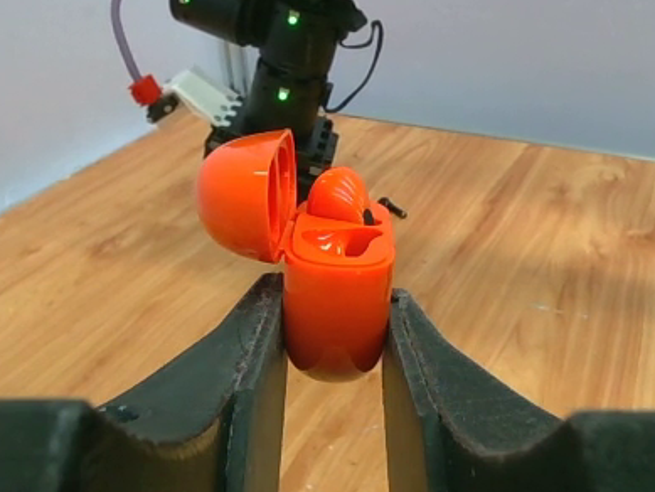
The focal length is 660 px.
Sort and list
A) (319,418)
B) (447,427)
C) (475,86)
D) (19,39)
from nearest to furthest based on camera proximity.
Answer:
1. (447,427)
2. (319,418)
3. (19,39)
4. (475,86)

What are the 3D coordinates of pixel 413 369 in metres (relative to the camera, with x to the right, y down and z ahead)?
(0.012, 0.017, 0.094)

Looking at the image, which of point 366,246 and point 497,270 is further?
point 497,270

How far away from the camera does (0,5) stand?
2.147ft

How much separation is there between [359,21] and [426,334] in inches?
16.21

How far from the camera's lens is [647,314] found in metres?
0.48

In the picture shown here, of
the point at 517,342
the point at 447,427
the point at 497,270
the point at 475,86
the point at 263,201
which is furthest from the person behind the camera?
the point at 475,86

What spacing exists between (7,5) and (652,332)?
0.67m

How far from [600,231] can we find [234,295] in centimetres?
32.2

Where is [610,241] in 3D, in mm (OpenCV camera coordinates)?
(244, -4, 561)

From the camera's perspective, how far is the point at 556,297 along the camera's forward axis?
1.646 ft

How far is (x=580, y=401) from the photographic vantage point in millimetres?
412

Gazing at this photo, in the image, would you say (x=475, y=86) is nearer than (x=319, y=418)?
No

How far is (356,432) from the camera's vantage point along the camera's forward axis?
15.92 inches

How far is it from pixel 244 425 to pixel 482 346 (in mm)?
403

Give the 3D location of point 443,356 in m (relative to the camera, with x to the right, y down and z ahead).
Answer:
(0.017, 0.016, 0.099)

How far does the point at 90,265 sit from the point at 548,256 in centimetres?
39.4

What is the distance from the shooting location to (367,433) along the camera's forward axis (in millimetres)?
402

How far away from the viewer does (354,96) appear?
884 millimetres

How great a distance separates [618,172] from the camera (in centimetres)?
66.7

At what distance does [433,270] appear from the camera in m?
0.54

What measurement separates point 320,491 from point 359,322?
0.926ft

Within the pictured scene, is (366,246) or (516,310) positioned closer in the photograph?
(366,246)
